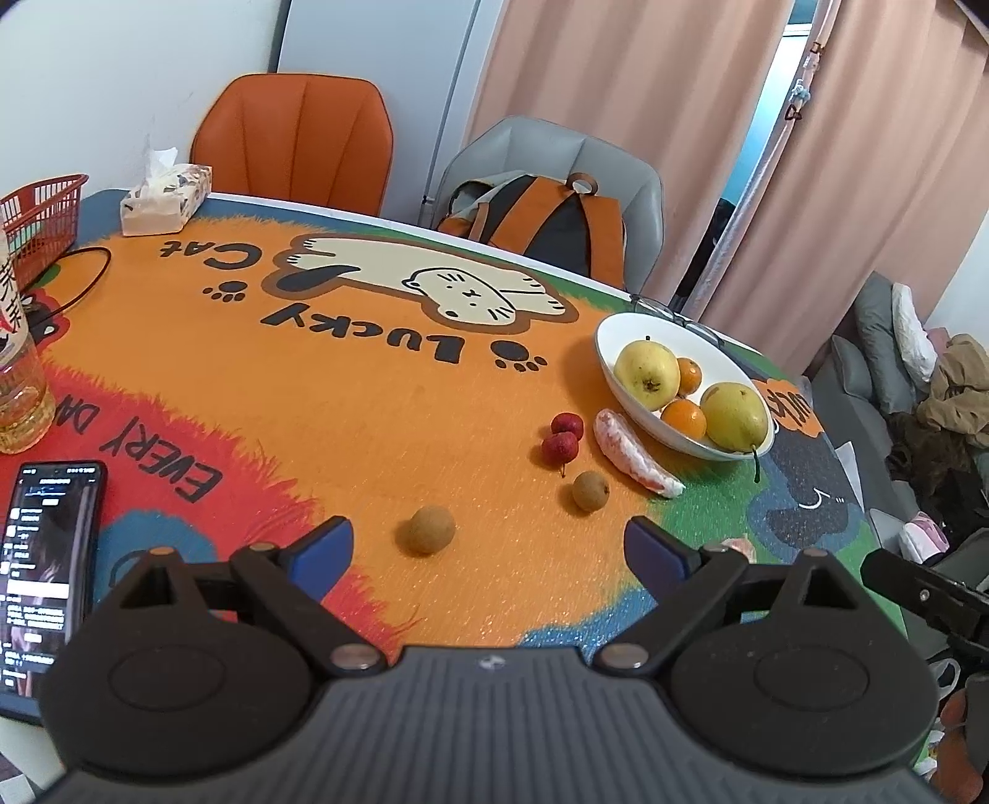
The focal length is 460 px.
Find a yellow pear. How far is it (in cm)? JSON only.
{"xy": [647, 370], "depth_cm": 36.1}
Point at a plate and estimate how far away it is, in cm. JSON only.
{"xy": [623, 328], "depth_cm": 45.4}
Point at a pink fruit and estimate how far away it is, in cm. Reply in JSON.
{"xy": [564, 422], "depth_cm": 34.2}
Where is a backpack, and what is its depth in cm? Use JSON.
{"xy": [551, 221], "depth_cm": 80.3}
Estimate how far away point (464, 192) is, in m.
0.841
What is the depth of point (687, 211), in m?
1.491
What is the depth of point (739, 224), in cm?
146.9
